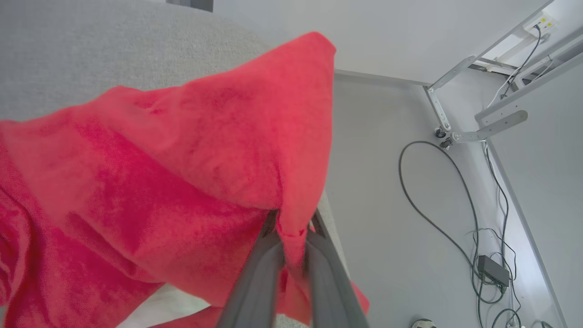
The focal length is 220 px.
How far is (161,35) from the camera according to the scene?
0.241 m

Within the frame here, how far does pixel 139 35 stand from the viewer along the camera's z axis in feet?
0.758

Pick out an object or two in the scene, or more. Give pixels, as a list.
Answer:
- red garment [159,159]

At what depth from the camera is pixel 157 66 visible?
0.221 meters

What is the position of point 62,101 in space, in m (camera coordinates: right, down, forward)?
(-0.183, -0.063, 0.171)

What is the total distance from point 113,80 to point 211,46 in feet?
0.374

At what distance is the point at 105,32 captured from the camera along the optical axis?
218 mm

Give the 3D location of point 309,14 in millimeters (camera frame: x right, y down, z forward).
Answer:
(38, -355, 472)

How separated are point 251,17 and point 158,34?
0.287 meters

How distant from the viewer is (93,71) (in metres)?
0.192

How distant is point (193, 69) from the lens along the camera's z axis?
0.237 metres

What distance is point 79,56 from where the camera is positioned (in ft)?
0.636

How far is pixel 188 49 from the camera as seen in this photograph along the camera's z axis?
24.7 cm
